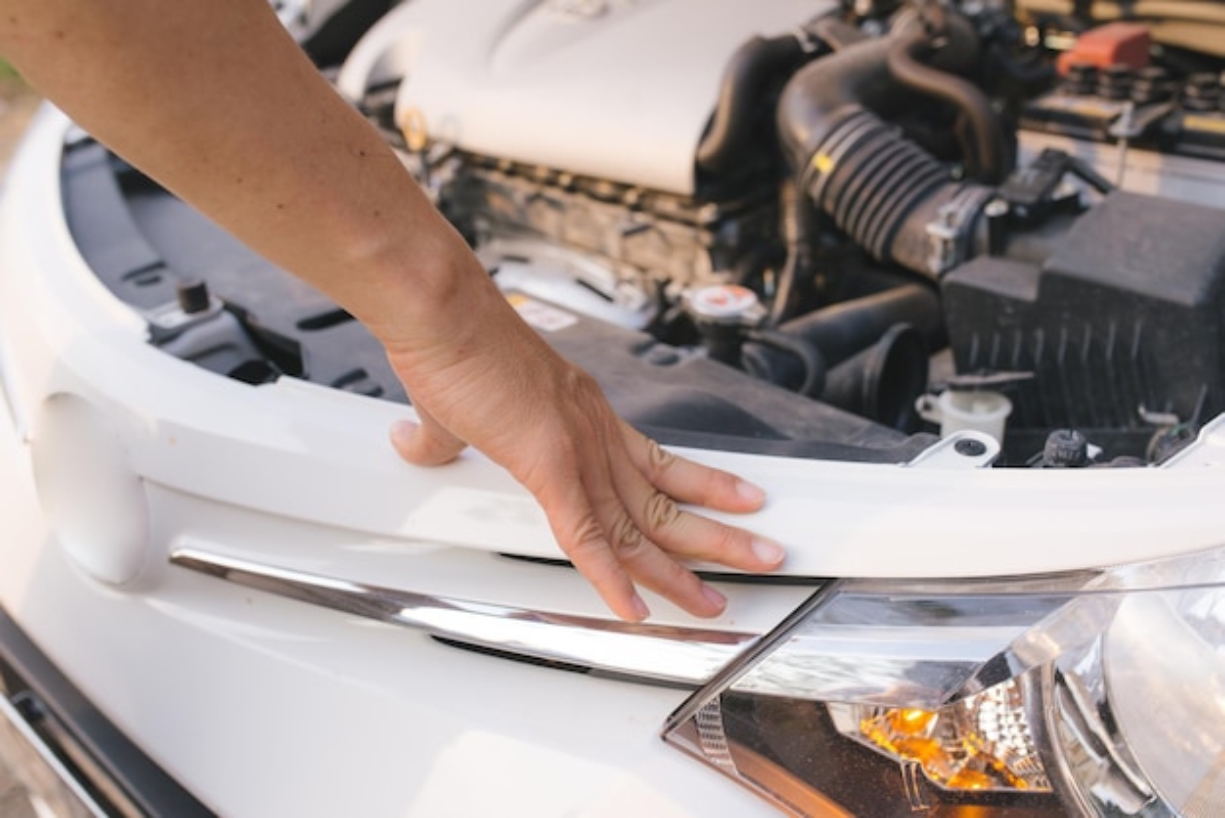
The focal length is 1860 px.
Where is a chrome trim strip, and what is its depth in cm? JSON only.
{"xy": [499, 625], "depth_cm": 106.4}
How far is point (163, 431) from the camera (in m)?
1.19
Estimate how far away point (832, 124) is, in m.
1.58
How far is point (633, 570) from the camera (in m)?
1.02
